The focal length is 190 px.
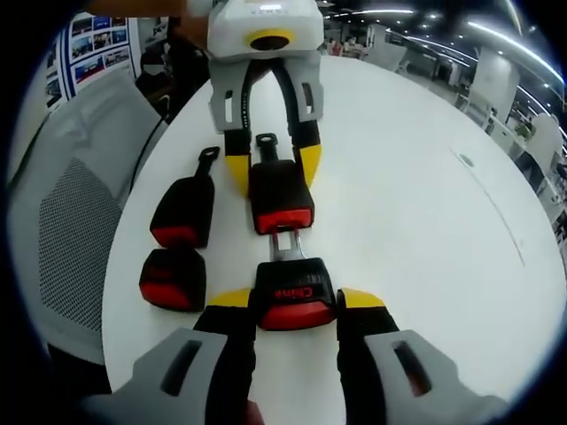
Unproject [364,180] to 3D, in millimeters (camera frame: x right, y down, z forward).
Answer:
(90, -38, 207)

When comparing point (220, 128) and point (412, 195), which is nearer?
point (220, 128)

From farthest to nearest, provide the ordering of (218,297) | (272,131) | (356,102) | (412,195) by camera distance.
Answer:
(356,102)
(272,131)
(412,195)
(218,297)

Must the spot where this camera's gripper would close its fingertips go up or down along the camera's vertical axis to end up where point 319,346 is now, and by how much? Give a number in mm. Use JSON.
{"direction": "down", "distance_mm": 38}

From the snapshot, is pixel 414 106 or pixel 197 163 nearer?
pixel 197 163

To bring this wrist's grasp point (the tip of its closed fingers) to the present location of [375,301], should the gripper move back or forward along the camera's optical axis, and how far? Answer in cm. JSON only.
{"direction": "back", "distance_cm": 4.0}

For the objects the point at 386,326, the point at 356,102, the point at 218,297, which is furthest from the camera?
the point at 356,102

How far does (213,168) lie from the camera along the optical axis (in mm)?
221

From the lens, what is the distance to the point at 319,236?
0.551ft

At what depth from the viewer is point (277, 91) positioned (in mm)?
379

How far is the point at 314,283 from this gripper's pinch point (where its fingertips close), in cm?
2.3

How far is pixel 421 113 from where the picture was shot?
1.149ft

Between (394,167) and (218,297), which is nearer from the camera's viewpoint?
(218,297)

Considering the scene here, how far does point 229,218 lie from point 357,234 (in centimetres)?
12.6

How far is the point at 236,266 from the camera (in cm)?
15.2

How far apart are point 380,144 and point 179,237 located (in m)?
0.288

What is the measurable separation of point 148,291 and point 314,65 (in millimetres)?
220

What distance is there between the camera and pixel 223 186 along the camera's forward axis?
203 millimetres

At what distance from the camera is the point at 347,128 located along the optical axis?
10.81 inches

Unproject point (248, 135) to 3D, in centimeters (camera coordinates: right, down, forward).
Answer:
(-3.4, -6.5, 14.6)

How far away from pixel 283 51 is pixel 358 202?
159 mm

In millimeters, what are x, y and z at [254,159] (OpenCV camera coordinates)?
(-42, -65, 222)

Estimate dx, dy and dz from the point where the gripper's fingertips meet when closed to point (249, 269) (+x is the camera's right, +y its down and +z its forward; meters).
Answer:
(-0.037, -0.014, 0.025)

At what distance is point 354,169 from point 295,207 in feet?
0.376

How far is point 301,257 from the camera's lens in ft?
0.485

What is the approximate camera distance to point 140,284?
10.0 centimetres

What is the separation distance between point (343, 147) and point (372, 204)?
0.100 meters
